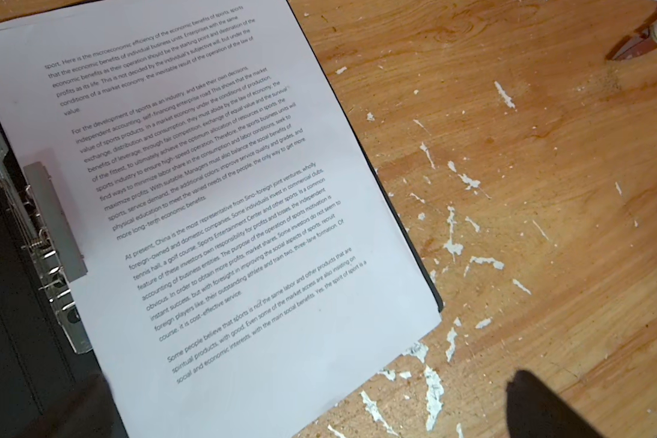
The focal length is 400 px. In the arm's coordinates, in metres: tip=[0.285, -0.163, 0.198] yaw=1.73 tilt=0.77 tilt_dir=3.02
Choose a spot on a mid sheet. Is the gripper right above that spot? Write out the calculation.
Mid sheet: pixel (251, 293)
Spot straight below the gripper: (227, 324)
Offset right in the image ~ 0.016 m
Offset up in the image ~ 0.018 m
Image right, in the arm's axes = (cos(yaw), sin(yaw)) = (cos(1.73), sin(1.73)) = (-0.159, 0.987)
Image up, in the arm's axes = (-sin(yaw), cos(yaw)) = (-0.987, -0.159)
Move = offset right * image right + offset up * image up = 0.016 * (-0.159, 0.987) + 0.018 * (-0.987, -0.159) = (-0.020, 0.013) m
Target = tip + move = (0.285, -0.163) + (-0.020, 0.013) = (0.265, -0.150) m
Distance to move = sqrt((-0.020)**2 + 0.013**2) = 0.024 m
Lined up (within 0.02 m)? 0.024 >= 0.02, so no
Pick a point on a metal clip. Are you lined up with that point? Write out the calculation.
Metal clip: pixel (39, 216)
Spot straight below the gripper: (227, 324)
Offset right in the image ~ -0.116 m
Offset up in the image ~ 0.061 m
Image right, in the arm's axes = (cos(yaw), sin(yaw)) = (cos(1.73), sin(1.73)) = (-0.159, 0.987)
Image up, in the arm's axes = (-sin(yaw), cos(yaw)) = (-0.987, -0.159)
Move = offset right * image right + offset up * image up = -0.116 * (-0.159, 0.987) + 0.061 * (-0.987, -0.159) = (-0.042, -0.124) m
Target = tip + move = (0.285, -0.163) + (-0.042, -0.124) = (0.243, -0.287) m
Distance to move = sqrt((-0.042)**2 + (-0.124)**2) = 0.131 m
Lined up (within 0.02 m)? 0.131 >= 0.02, so no
